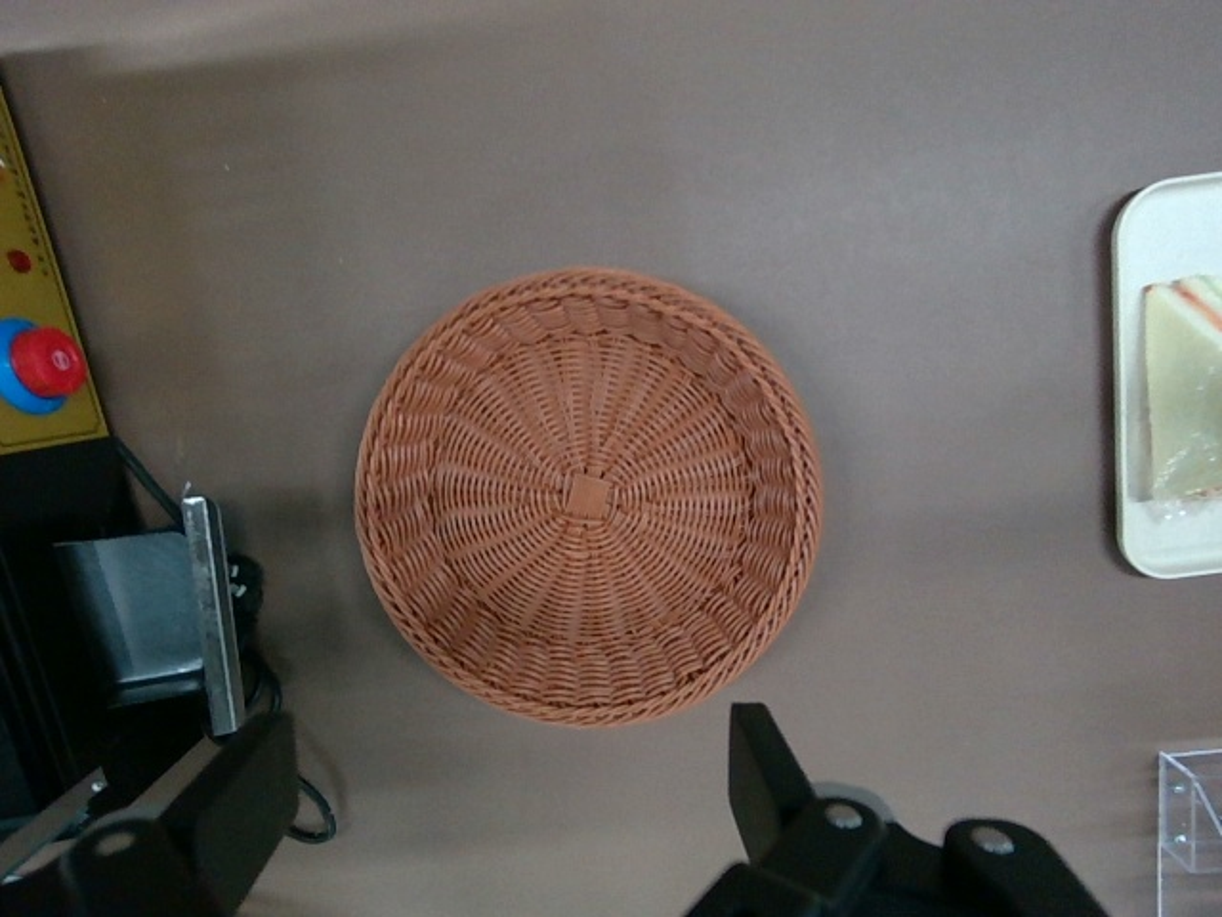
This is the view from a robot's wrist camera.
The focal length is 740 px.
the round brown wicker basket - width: 0.29 m
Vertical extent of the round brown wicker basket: 0.06 m
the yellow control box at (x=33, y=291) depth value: 0.46 m
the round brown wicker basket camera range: 0.51 m
